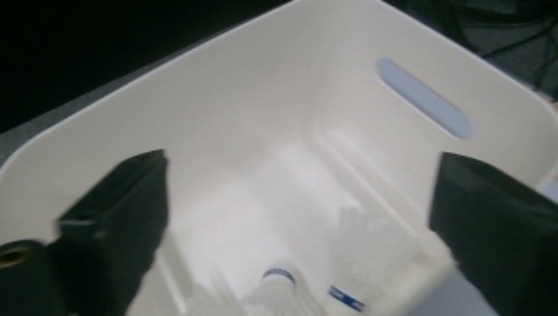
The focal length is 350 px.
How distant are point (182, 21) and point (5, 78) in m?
0.570

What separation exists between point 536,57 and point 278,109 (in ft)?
4.393

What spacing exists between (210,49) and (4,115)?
3.856 ft

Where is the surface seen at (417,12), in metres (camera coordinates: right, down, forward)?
(0.562, -0.593, 1.442)

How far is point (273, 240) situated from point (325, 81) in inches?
5.68

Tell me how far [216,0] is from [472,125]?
1.199 metres

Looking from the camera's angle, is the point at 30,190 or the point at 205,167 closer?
the point at 30,190

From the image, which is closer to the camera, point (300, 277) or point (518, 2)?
point (300, 277)

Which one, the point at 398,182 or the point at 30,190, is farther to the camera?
the point at 398,182

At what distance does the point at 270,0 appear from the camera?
1372mm

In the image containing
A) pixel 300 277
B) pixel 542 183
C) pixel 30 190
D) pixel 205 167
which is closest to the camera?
pixel 542 183

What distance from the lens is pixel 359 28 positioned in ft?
0.843

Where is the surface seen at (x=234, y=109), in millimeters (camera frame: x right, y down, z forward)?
(-36, -39, 280)

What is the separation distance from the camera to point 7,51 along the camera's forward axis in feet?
3.102

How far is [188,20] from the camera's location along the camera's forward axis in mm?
1225

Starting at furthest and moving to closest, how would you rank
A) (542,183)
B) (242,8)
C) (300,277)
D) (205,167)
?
(242,8) → (205,167) → (300,277) → (542,183)

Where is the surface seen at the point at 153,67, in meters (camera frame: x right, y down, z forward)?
(-0.464, -0.335, 1.276)

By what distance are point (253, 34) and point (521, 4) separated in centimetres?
159.1

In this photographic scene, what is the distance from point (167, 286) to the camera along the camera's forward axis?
0.287m

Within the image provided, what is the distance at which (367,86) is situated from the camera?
285 mm

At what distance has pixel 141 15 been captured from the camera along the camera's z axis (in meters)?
1.108

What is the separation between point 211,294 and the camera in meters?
0.282

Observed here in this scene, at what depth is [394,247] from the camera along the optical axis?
0.945ft
